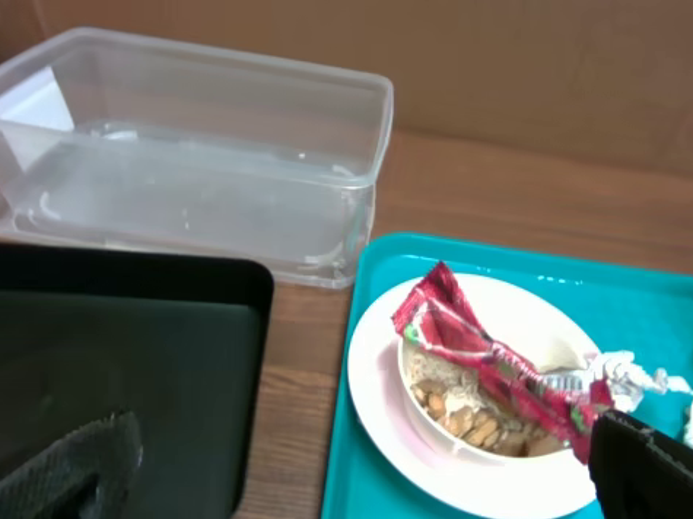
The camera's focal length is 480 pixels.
[INFO] the spot at pixel column 464, row 379 camera range: 29.4cm.
[INFO] the spot at pixel column 520, row 206 camera range: 50.6cm.
[INFO] the spot at pixel column 654, row 352 camera range: 37.1cm.
[INFO] the spot at pixel column 620, row 487 camera range: 8.3cm.
[INFO] the spot at pixel column 299, row 29 camera range: 54.6cm.
[INFO] the spot at pixel column 527, row 264 camera range: 42.4cm.
[INFO] depth of the spot at pixel column 490, row 203: 50.3cm.
